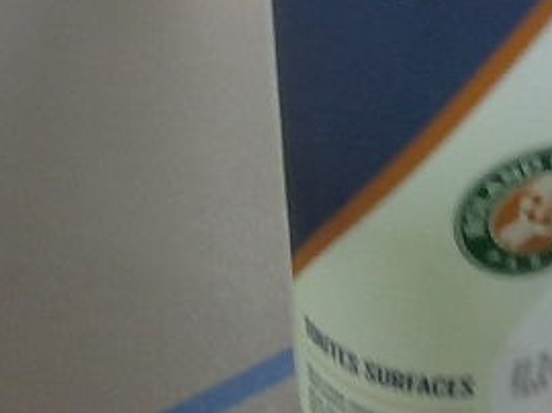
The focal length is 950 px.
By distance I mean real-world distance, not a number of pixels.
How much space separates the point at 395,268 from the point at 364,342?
0.024 metres

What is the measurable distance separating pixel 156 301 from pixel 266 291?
3.6 cm

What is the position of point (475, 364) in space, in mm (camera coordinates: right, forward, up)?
(40, 189, -32)

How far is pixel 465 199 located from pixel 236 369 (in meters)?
0.152

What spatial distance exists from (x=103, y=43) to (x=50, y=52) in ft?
0.079

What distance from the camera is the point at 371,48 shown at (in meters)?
0.145

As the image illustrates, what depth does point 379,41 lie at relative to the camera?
0.143 m

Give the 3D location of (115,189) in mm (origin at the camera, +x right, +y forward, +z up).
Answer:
(-60, 368, 7)

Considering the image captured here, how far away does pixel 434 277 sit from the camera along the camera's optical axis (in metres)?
0.173

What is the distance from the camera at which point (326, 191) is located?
17.2 cm

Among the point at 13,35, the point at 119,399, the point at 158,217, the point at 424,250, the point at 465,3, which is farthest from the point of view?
the point at 13,35

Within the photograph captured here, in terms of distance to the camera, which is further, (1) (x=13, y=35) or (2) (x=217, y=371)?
(1) (x=13, y=35)

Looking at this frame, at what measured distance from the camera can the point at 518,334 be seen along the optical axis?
0.605 feet

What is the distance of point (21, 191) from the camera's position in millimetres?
371

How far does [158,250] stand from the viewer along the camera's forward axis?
340mm

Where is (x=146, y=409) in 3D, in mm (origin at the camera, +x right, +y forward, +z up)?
(-38, 287, -60)

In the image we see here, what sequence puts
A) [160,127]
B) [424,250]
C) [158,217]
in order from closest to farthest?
1. [424,250]
2. [158,217]
3. [160,127]

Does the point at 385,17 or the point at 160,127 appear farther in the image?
the point at 160,127

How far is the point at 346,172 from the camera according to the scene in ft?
0.542

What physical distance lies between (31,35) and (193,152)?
13.0 centimetres

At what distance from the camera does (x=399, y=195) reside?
0.162 metres

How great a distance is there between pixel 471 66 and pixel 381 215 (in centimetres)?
3.6

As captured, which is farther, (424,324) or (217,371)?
(217,371)
